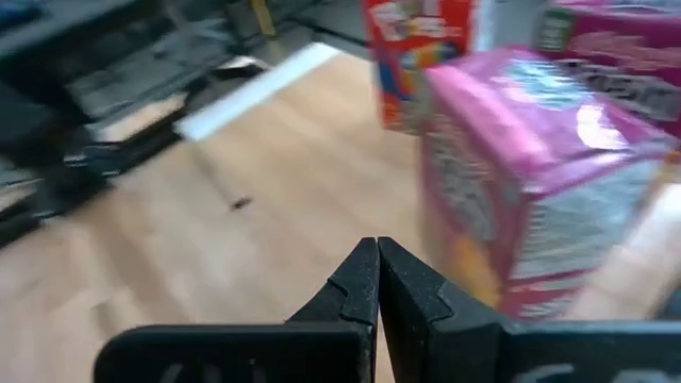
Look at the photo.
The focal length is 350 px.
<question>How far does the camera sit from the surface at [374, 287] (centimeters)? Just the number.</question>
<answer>7.1</answer>
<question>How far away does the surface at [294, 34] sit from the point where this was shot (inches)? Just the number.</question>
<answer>112.2</answer>
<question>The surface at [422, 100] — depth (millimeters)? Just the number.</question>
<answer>126</answer>
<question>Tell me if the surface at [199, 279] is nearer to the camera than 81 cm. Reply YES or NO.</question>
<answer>YES</answer>
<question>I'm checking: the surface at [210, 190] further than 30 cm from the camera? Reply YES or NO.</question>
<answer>YES</answer>
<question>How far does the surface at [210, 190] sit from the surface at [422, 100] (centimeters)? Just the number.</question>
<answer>45.4</answer>
